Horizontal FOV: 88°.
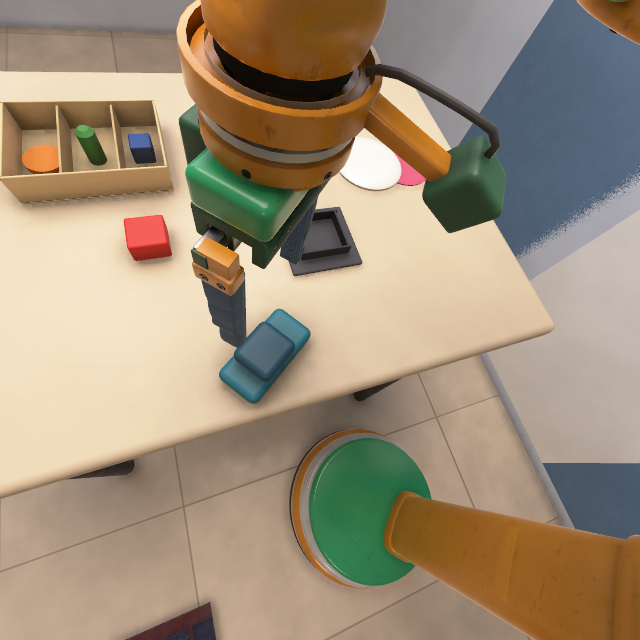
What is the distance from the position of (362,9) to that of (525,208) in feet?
3.881

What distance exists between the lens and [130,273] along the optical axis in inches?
15.88

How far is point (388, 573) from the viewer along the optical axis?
0.831m

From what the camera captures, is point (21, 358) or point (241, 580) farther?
point (241, 580)

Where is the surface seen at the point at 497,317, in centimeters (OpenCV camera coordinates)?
(26.4, -0.4, 48.7)

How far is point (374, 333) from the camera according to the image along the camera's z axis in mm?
436

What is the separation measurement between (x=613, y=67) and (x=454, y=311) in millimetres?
816

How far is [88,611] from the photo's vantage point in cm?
84.3

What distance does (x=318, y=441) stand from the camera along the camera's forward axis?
1064 millimetres

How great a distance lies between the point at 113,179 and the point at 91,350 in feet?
0.723

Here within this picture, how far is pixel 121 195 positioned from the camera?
1.452ft

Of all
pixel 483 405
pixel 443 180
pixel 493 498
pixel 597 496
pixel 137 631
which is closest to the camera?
pixel 443 180

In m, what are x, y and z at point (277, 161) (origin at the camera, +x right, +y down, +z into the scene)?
(-0.015, -0.057, 0.117)

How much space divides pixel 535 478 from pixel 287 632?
979 mm

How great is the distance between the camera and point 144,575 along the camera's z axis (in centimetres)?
89.2

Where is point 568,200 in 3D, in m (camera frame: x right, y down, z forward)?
(0.699, -0.336, 0.921)

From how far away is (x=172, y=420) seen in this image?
34.9cm

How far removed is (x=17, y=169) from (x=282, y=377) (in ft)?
1.397

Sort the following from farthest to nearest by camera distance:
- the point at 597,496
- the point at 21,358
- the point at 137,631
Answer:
the point at 597,496
the point at 137,631
the point at 21,358

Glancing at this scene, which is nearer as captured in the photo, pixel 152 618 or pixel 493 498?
pixel 152 618

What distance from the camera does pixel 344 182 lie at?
53.4 cm

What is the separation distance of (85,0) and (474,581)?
2.624 m
